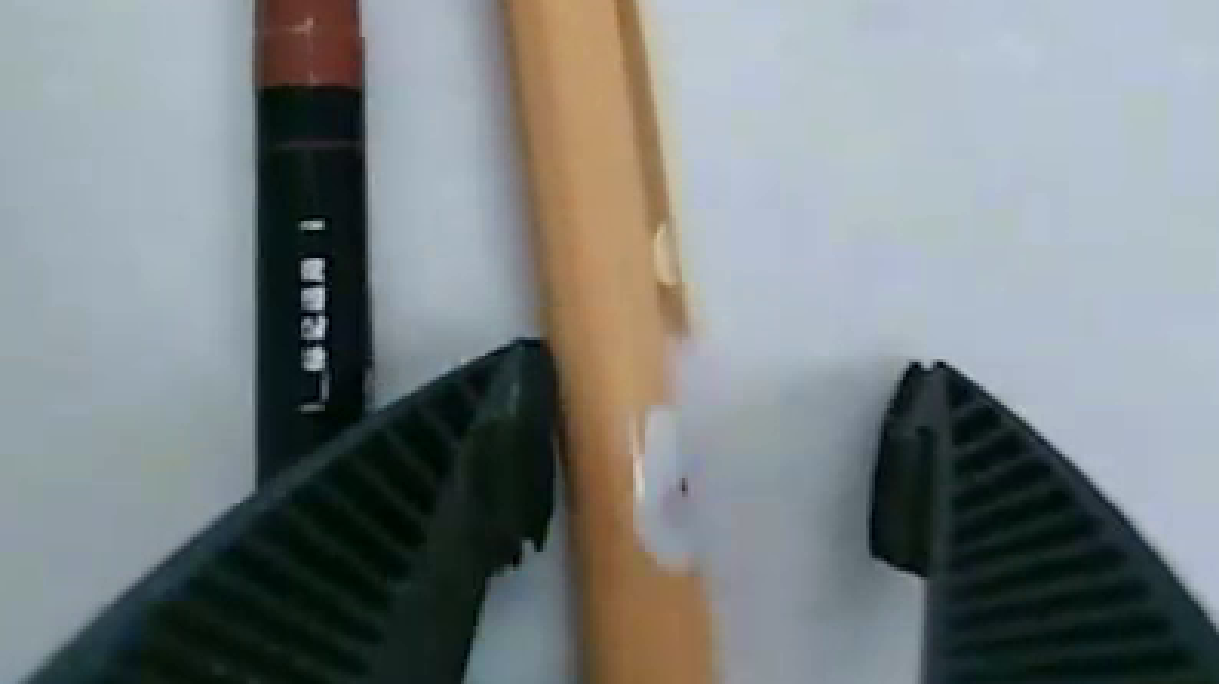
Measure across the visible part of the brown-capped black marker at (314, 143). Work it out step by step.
True span ≈ 1.1 cm
Edges: (256, 144), (364, 143)
Span in pixels = √((364 - 256)² + (144 - 143)²) = 108 px
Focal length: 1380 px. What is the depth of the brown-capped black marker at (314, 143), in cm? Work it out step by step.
Distance from the camera = focal length · true span / span in pixels = 1380 · 1.1 / 108 = 14.1 cm
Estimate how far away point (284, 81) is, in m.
0.140
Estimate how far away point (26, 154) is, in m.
0.146
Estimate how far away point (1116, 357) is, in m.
0.148
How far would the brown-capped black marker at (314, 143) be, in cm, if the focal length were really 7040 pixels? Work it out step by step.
Distance from the camera = focal length · true span / span in pixels = 7040 · 1.1 / 108 = 71.7 cm
